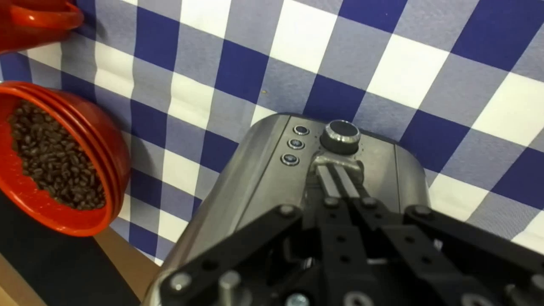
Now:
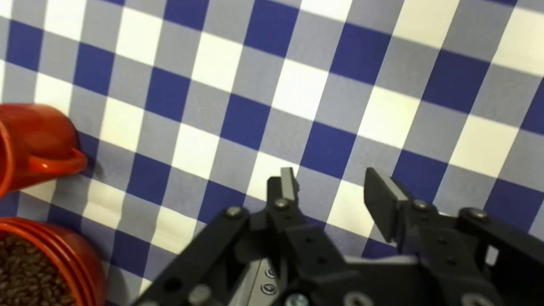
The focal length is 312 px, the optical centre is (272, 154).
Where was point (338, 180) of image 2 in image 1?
[388, 34]
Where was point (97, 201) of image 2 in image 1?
[105, 67]
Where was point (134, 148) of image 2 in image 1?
[135, 1]
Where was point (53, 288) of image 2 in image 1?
[79, 155]
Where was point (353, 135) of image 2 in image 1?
out of view
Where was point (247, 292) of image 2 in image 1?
[267, 161]
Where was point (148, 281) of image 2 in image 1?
[171, 153]
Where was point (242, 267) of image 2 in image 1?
on the gripper
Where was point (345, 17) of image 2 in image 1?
out of view
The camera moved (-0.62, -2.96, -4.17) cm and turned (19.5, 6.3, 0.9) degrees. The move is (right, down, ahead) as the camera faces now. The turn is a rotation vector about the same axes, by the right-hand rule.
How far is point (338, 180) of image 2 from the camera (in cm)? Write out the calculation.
Match in image 1: (388, 34)
Lens distortion: small
Without the rotation = (388, 34) rotated by (-19.5, -6.3, -0.9) degrees = (343, 146)
Shift in y = 146 - 180 = -34 px
Pixels from centre = 146 - 154 = -8 px
Depth = (focal length * move down - pixels from centre * move ahead) / shift = (312 * (-2.96) - (-8) * (-4.17)) / (-34) = (-923.52 - 33.36) / (-34) = -956.88 / (-34) = 28.1 cm
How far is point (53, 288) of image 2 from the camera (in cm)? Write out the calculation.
Match in image 1: (79, 155)
Lens distortion: small
Without the rotation = (79, 155) rotated by (-19.5, -6.3, -0.9) degrees = (13, 275)
Shift in x = 13 - 53 = -40 px
Pixels from centre = 13 - 272 = -259 px
Depth = (focal length * move right - pixels from centre * move ahead) / shift = (312 * (-0.62) - (-259) * (-4.17)) / (-40) = (-193.44 - 1080.03) / (-40) = -1273.47 / (-40) = 31.8 cm
